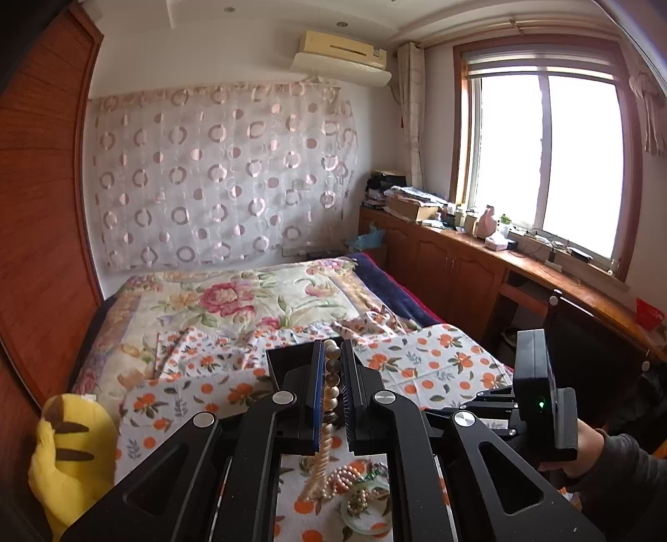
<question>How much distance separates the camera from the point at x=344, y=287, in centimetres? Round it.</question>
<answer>130 cm or so.</answer>
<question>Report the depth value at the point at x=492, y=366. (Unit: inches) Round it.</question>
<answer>The depth is 17 in.</answer>
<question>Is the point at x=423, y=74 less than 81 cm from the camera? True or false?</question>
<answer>false</answer>
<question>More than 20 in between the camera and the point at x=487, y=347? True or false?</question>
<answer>true</answer>
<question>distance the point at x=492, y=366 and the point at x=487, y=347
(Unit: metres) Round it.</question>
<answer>roughly 1.26 m</answer>
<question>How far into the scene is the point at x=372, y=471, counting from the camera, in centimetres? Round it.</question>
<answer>25 cm.</answer>
